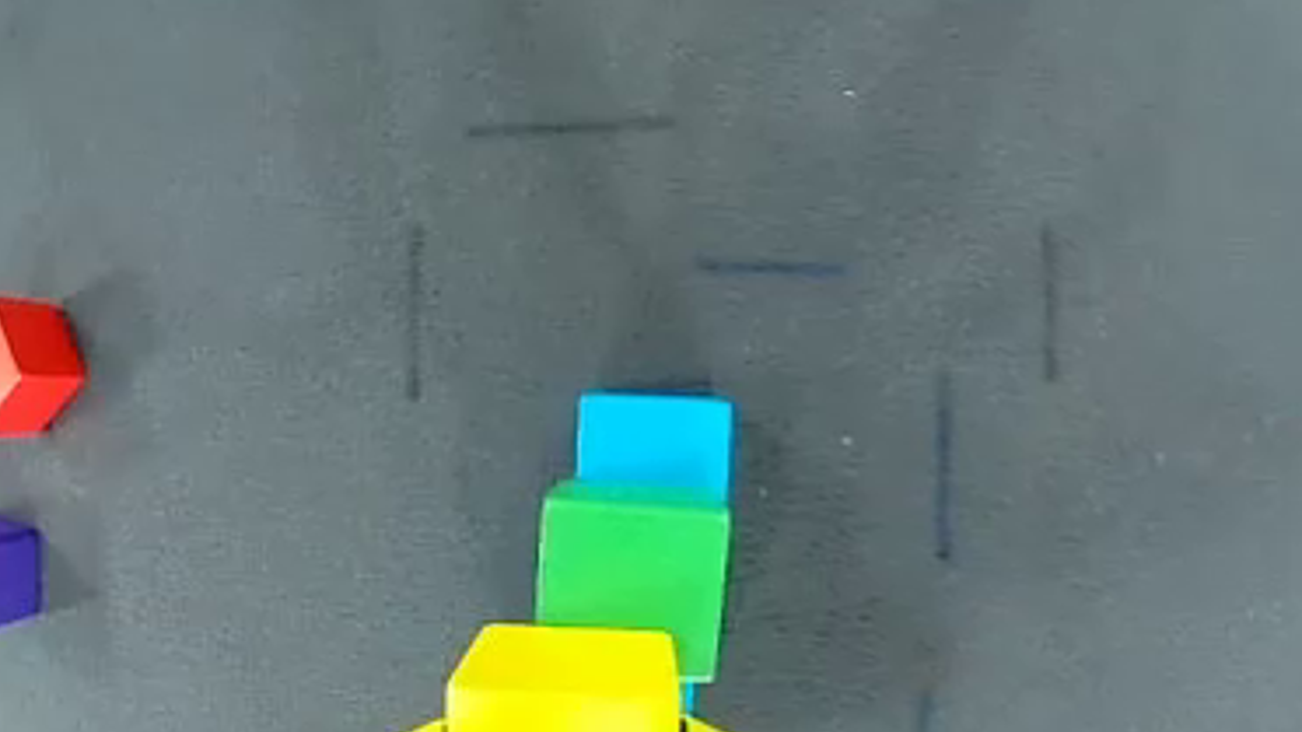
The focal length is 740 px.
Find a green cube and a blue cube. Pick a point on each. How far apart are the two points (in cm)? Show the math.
Green cube: at (624, 555), depth ≈ 11.7 cm
Blue cube: at (631, 436), depth ≈ 14.4 cm
Gap in the image plane ≈ 2.0 cm
Depth gap = 14.4 − 11.7 = 2.7 cm
Distance = √(gap in the image plane² + depth gap²) = √(2.0² + 2.7²) = 3.4 cm
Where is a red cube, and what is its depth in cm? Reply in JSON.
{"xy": [19, 366], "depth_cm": 15.9}
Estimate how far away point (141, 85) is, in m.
0.179
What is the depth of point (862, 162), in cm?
16.4
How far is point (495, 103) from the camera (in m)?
0.171
